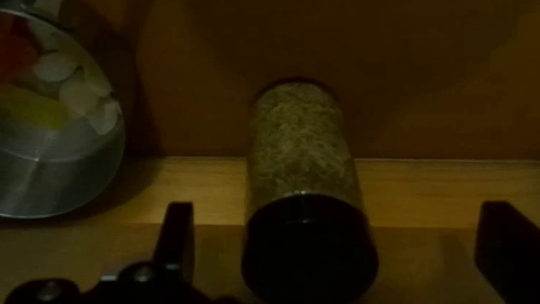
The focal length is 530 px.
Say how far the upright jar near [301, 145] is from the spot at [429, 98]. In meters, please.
That's roughly 0.077 m.

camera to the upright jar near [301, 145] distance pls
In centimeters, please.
The depth is 21.2 cm.

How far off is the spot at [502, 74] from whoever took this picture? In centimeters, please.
The camera is 24.6 cm from the spot at [502, 74].

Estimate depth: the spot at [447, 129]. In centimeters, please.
Roughly 26.5 cm.

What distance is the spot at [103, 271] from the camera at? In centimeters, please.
21.0 cm.

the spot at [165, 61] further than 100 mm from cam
Yep

